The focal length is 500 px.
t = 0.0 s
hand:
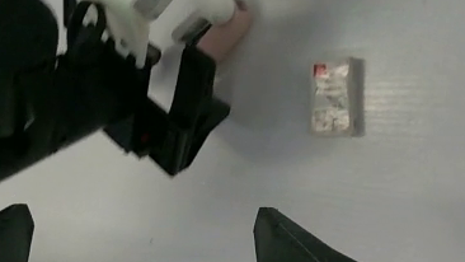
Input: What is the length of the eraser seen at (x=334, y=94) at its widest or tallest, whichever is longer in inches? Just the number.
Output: 2.0
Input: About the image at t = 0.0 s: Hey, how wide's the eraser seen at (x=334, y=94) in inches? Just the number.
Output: 1.4
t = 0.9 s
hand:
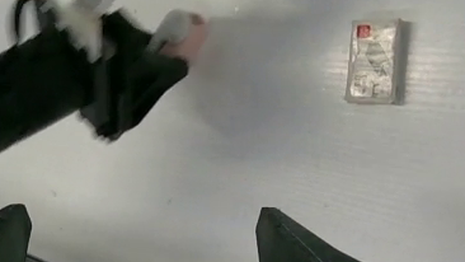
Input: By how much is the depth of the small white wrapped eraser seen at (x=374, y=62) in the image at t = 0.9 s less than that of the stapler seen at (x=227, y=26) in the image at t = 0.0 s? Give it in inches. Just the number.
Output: 2.4
